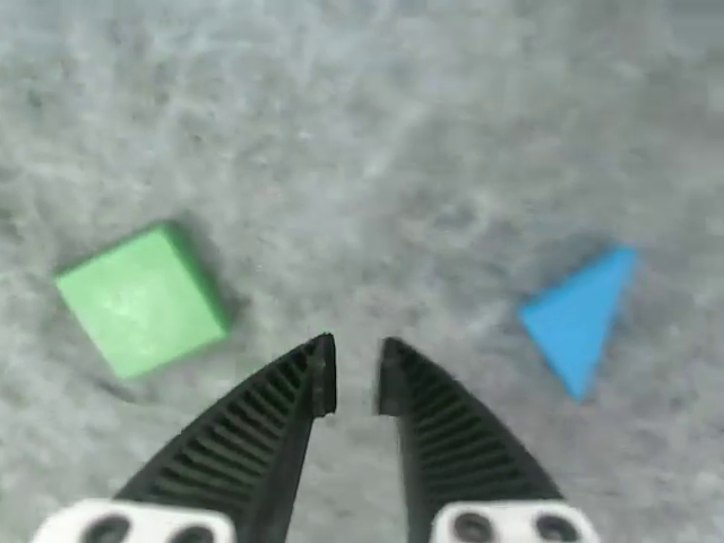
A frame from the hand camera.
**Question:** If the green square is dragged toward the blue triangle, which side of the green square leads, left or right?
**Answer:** right

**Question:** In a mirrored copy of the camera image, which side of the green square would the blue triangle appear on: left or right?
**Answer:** left

